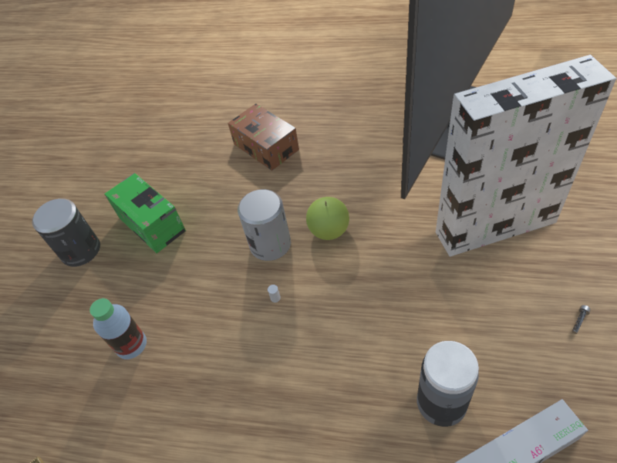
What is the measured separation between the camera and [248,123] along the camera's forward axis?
3.505ft

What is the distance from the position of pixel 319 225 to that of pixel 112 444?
0.452 metres

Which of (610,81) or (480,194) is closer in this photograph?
(610,81)

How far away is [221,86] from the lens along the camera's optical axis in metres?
1.247

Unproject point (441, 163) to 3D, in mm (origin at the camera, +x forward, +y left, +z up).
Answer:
(1028, -254, 129)

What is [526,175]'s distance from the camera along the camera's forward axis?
78.6 cm

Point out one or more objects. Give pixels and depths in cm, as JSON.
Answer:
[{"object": "monitor", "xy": [443, 70], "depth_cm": 82.3}, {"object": "box", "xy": [146, 212], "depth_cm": 93.6}, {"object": "bottle", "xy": [117, 329], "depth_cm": 78.4}, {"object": "jar", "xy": [446, 383], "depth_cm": 63.7}]

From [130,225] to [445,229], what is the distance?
0.558 m

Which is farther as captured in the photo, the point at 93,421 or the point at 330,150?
the point at 330,150

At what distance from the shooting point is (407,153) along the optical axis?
808mm

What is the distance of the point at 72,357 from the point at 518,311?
70.5cm

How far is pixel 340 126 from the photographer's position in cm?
112.1

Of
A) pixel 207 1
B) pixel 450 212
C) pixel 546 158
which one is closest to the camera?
pixel 546 158

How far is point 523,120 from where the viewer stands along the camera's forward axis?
27.25 inches

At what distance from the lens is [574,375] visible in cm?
75.9

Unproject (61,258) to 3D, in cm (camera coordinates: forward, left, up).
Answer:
(95.0, 43.6, -4.7)

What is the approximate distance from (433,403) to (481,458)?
8.8cm

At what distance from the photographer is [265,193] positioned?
88.2 cm
